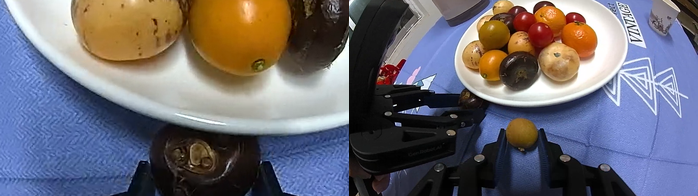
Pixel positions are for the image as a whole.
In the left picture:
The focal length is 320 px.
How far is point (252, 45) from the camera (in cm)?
10.4
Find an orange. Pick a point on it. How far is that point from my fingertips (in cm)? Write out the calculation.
Where the fingertips would meet: pixel (205, 172), depth ~ 13.1 cm
Orange: pixel (239, 24), depth ~ 10.2 cm
Forward = object depth - fingertip depth = 10.2 - 13.1 = -2.9 cm
Right of the fingertips ~ 1.1 cm
Down from the fingertips ~ -5.6 cm
Straight-line distance = sqrt(forward**2 + right**2 + down**2) = sqrt((-2.9)**2 + 1.1**2 + (-5.6)**2) = 6.4 cm
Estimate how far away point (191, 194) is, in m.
0.107
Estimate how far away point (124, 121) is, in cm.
13.1
